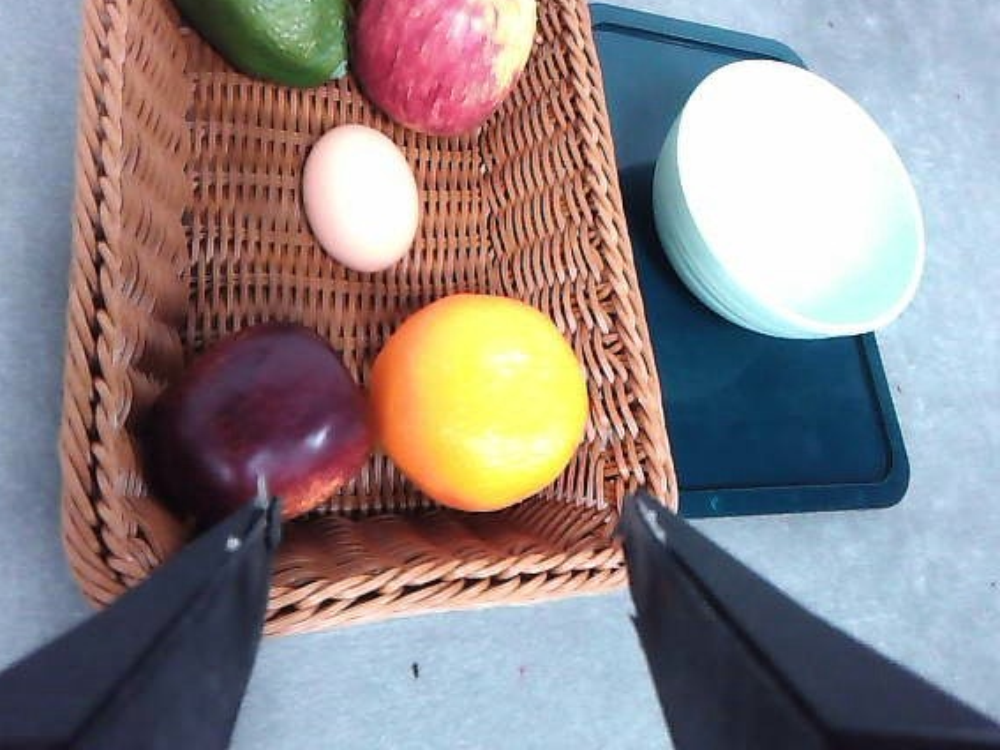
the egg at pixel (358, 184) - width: 4.3 cm
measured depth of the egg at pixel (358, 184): 29.7 cm
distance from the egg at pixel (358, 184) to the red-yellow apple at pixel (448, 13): 7.2 cm
